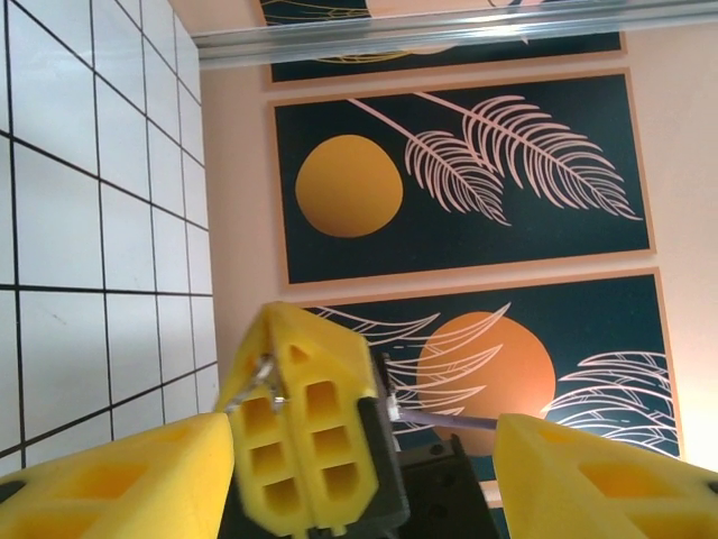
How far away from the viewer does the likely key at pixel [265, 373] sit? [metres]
Somewhere near 0.124 metres.
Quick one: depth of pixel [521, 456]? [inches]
About 3.1 inches.
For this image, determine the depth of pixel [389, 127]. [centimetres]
Close to 76.0 centimetres.
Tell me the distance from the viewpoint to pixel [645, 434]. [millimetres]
Roughly 722 millimetres from the viewpoint.
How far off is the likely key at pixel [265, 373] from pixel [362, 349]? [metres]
Straight line: 0.034 metres.
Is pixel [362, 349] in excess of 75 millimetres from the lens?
yes
